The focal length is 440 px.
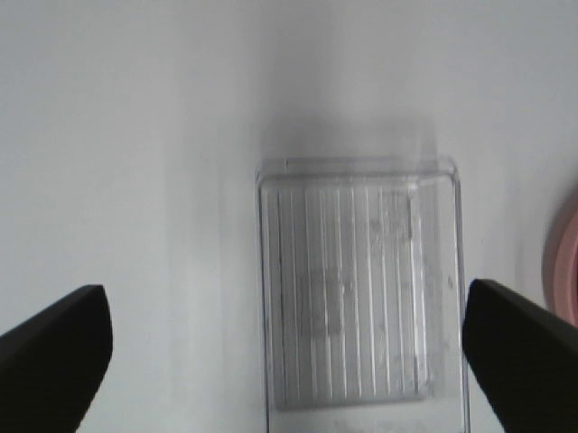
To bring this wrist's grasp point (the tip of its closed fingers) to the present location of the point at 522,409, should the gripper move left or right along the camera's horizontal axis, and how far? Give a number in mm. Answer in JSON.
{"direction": "right", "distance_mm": 51}

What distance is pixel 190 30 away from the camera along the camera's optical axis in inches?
13.06

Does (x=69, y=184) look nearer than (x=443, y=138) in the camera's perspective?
Yes

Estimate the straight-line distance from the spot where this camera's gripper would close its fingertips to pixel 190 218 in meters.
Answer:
0.220

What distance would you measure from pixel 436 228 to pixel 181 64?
0.753ft

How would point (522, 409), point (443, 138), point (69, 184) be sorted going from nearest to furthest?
point (522, 409), point (69, 184), point (443, 138)

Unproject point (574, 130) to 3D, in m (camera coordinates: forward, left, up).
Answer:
(0.357, -0.228, 0.053)

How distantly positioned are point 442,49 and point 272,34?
0.437 ft

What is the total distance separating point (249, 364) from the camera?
0.331 metres

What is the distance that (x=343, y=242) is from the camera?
0.341 metres

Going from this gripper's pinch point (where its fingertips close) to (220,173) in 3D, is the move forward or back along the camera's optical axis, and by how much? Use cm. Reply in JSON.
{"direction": "forward", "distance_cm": 21.0}

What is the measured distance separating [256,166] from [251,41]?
9.3 cm

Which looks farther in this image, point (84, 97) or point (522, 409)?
point (84, 97)

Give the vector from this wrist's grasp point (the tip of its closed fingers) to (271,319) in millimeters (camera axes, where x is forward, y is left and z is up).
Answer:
(214, 12, -61)

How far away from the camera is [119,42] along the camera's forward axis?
327 mm

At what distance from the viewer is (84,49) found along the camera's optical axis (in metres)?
0.325

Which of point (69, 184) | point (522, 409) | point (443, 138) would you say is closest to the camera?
point (522, 409)

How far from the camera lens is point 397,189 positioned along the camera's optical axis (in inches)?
13.54

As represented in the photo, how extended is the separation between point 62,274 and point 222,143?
0.483ft

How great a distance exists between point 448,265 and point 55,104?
0.315 metres

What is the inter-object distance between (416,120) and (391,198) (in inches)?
2.53

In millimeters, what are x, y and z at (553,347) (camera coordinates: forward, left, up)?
(86, -51, -29)

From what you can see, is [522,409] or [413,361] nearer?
[522,409]

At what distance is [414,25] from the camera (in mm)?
347

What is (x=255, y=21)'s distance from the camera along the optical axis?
1.103 feet

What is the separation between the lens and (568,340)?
0.086 meters

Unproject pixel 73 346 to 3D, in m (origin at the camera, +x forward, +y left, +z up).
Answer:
(0.101, 0.048, -0.034)
